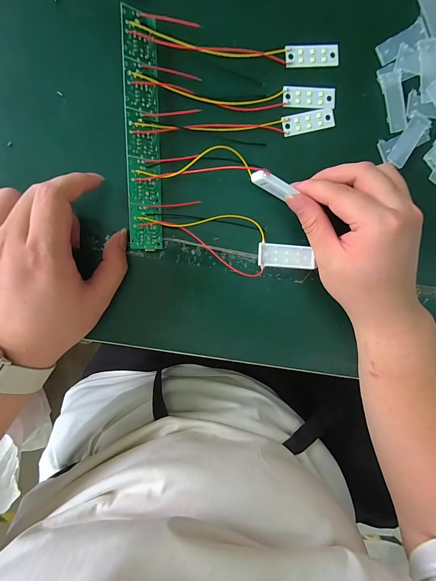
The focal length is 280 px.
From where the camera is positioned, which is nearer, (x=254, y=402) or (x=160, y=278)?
(x=160, y=278)

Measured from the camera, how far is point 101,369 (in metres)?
0.375

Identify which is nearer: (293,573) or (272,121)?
(293,573)

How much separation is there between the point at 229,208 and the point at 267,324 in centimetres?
11.0

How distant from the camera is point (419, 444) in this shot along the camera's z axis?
0.736 ft

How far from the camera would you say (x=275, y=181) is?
0.216 metres

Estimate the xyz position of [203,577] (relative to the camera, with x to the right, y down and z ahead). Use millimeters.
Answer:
(-8, 164, 157)

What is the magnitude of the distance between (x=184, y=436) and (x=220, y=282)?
15.2 centimetres

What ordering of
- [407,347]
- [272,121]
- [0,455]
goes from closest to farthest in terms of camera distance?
[407,347]
[272,121]
[0,455]

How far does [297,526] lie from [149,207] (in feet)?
0.912

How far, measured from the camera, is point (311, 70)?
234 millimetres

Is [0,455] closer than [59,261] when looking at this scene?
No

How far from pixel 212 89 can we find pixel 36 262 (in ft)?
0.628

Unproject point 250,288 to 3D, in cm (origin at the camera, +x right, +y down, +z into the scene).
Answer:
(3.0, -0.1, 25.0)

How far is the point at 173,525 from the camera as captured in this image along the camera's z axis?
6.69 inches

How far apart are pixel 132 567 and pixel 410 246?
25.9cm

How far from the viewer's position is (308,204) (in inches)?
8.47

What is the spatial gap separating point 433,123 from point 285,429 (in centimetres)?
33.2

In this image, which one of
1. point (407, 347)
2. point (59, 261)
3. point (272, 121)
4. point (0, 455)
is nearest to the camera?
point (59, 261)

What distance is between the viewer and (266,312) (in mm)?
253

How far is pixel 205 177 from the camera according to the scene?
23.5 cm

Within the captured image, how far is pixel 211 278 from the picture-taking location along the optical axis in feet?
0.808

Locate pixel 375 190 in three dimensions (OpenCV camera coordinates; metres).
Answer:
(0.114, -0.072, 0.200)
